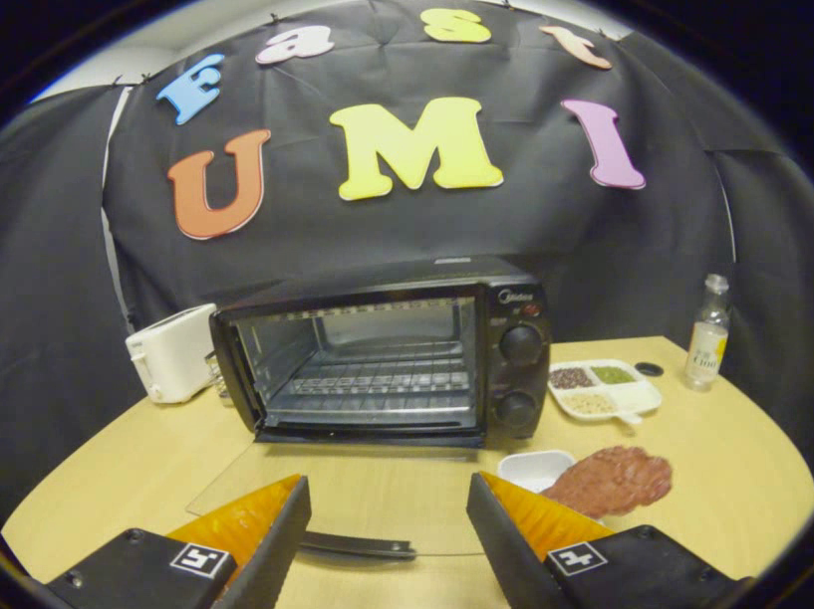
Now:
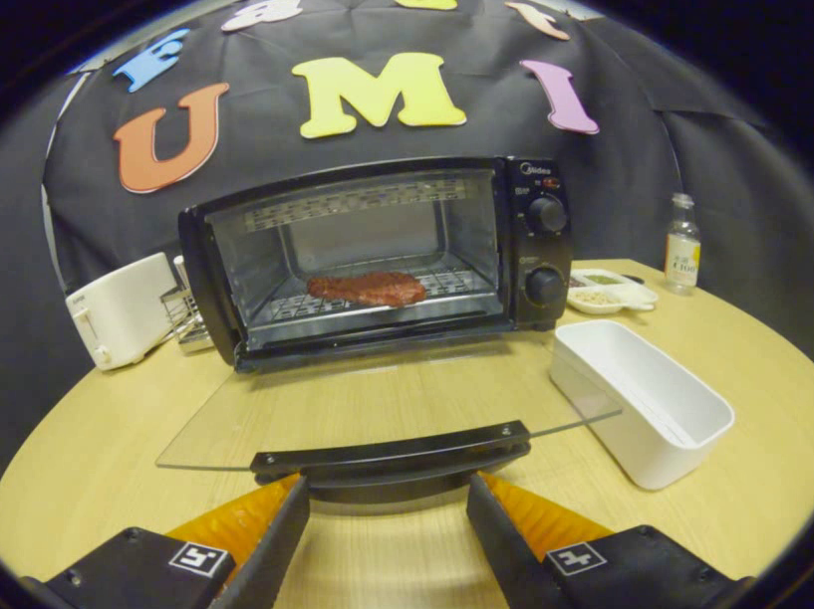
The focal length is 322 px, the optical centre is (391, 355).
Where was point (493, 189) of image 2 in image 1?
[474, 317]
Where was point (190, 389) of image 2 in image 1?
[224, 438]
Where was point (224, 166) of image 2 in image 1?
[270, 223]
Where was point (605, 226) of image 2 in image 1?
[643, 295]
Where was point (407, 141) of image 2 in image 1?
[442, 207]
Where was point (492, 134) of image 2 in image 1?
[530, 196]
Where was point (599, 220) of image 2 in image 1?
[638, 288]
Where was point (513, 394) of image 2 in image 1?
[457, 501]
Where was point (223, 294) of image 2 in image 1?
[246, 383]
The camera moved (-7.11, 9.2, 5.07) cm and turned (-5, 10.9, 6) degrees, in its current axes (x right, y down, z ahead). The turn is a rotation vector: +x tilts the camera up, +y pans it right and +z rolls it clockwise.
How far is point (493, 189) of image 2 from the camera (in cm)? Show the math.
Match in image 1: (474, 317)
Lens distortion: too large to triangulate
Depth ≈ 22.3 cm
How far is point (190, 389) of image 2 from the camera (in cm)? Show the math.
Match in image 1: (224, 438)
Lens distortion: too large to triangulate
Depth ≈ 30.2 cm
